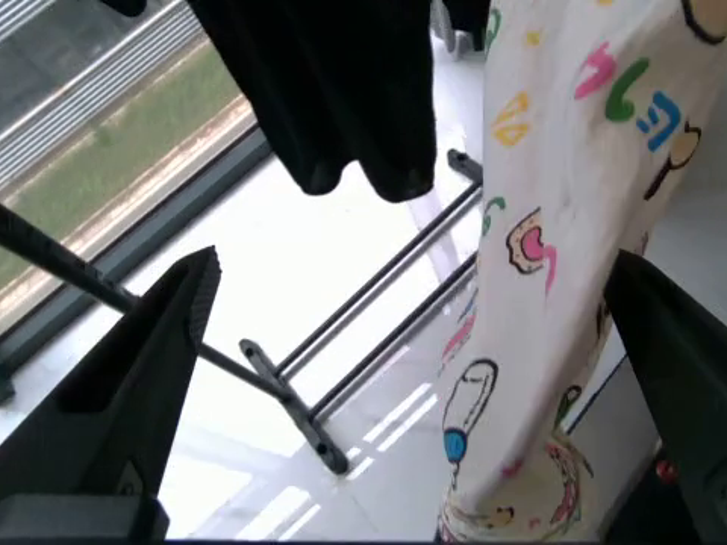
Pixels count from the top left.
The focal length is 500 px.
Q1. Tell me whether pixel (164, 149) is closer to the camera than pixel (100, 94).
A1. Nope.

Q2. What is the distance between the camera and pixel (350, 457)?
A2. 3.4 feet.

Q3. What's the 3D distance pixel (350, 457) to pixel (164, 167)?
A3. 3.3 feet.

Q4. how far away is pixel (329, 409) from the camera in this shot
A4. 3.6 feet.

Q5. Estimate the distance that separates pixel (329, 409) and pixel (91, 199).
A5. 3.0 feet.

